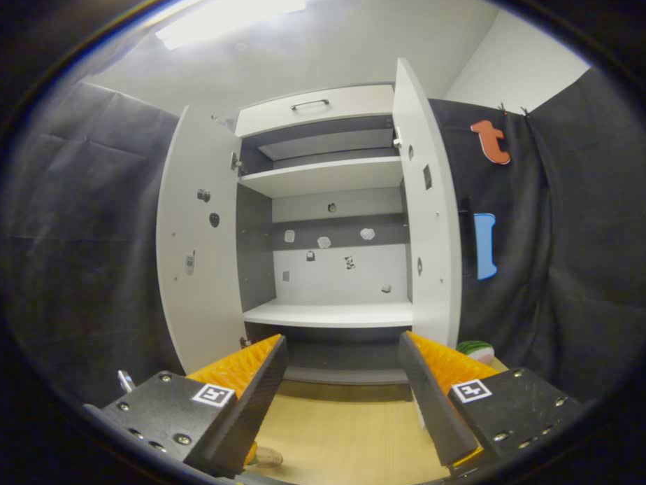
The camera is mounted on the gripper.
Input: If I drew a straight line from point (228, 350) to the cabinet at (328, 218), how long would it be?
[1] 618 millimetres
[2] 1203 millimetres
[3] 2342 millimetres
[4] 4559 millimetres
Output: 1
Input: Checking: how far is the cabinet at (328, 218) from my camera right now?
[1] 848 millimetres
[2] 458 millimetres
Output: 1
Input: For this image, determine the depth of point (228, 350).
[1] 508 millimetres
[2] 246 millimetres
[3] 354 millimetres
[4] 730 millimetres
Output: 1
Input: Please determine how far apart point (256, 245) and point (489, 343) are.
[1] 1229 millimetres
[2] 2301 millimetres
[3] 351 millimetres
[4] 657 millimetres
Output: 1
Input: What is the distance between the camera and point (489, 343)?
[1] 301 millimetres
[2] 812 millimetres
[3] 1334 millimetres
[4] 495 millimetres
Output: 2
